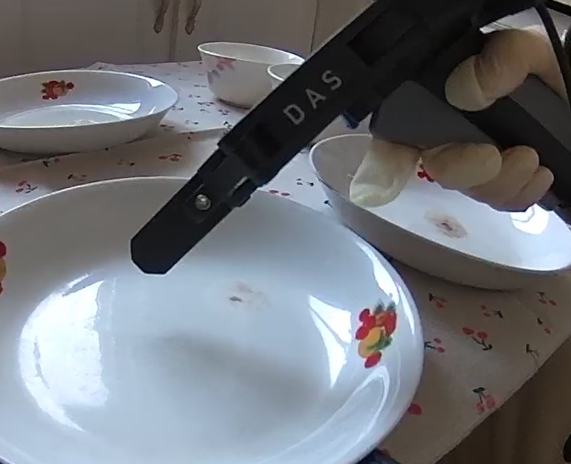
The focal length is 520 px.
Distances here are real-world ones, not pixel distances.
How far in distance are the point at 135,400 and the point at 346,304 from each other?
0.091m

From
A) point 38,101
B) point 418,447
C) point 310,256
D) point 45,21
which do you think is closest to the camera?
point 418,447

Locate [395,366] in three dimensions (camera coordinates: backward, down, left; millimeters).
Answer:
(-159, 41, -36)

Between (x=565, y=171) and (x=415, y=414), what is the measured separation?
118 millimetres

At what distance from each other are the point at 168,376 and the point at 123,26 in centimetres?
84.1

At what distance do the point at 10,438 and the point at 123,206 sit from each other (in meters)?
0.138

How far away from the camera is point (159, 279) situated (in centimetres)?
22.0

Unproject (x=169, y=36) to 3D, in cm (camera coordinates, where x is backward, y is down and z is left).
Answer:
(-92.2, -38.1, 20.3)

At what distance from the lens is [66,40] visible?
787 millimetres

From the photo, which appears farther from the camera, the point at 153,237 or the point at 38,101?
the point at 38,101

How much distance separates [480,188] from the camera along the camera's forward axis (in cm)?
20.1

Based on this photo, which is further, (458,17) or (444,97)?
(444,97)

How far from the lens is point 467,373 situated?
20.8 cm

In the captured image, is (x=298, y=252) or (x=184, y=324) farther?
(x=298, y=252)

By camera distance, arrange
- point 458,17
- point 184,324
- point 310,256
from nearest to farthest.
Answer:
point 458,17, point 184,324, point 310,256

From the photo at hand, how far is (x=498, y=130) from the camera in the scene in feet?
0.612

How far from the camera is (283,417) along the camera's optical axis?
15.9 centimetres

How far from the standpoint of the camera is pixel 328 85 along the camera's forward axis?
142mm

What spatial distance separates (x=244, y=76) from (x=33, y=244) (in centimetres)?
32.5

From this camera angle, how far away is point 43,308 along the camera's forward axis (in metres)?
0.189

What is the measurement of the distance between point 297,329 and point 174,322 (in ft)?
0.159

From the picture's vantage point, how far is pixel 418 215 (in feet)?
1.104

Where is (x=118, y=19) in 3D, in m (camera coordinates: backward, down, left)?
(-0.837, -0.392, 0.276)
